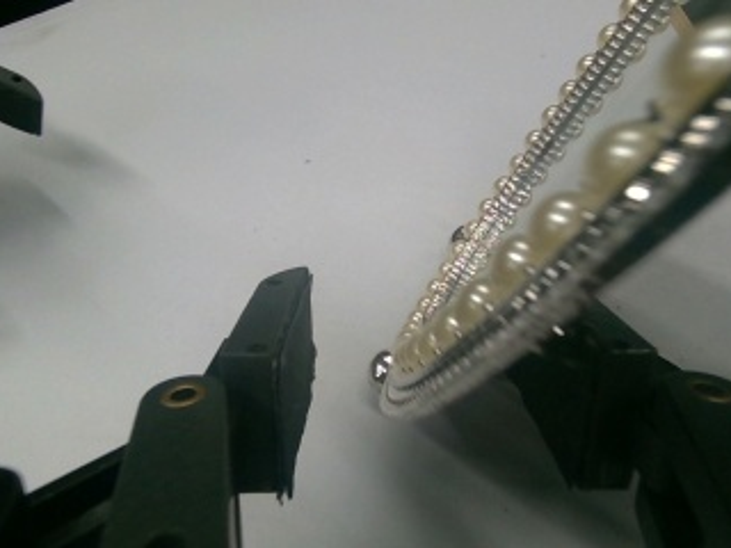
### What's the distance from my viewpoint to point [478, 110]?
Depth: 0.233 m.

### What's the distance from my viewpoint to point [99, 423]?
Depth: 0.147 m.

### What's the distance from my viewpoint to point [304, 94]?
Depth: 0.259 m.

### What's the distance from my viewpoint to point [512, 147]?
Depth: 0.212 m.

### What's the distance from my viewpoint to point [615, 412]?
Depth: 0.070 m.

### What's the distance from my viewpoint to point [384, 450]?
Depth: 0.133 m.

